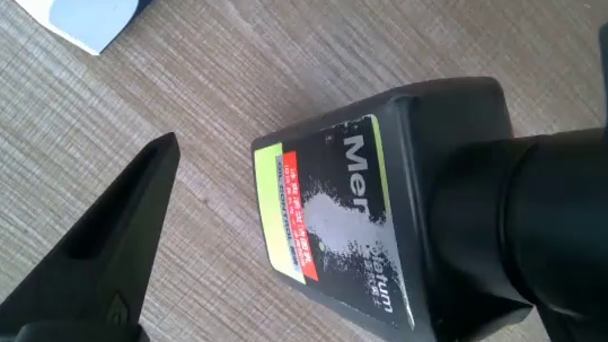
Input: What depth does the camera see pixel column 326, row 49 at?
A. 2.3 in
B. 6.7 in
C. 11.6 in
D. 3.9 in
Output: B
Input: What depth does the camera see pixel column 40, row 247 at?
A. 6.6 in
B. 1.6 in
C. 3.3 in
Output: A
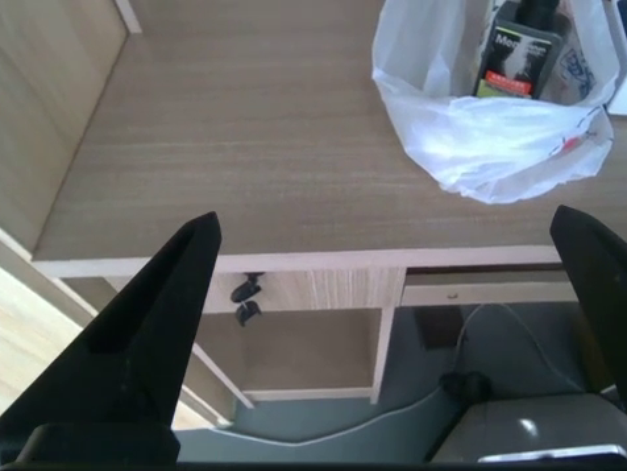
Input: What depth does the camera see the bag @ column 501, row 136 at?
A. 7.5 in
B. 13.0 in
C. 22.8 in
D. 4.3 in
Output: B
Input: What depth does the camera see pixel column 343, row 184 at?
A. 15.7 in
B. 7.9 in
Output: A
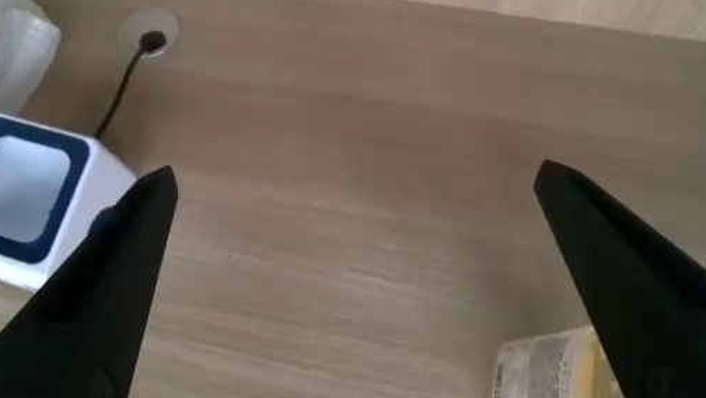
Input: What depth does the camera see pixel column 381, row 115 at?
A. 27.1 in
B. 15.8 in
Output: B
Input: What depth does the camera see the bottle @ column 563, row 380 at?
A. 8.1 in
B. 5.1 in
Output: A
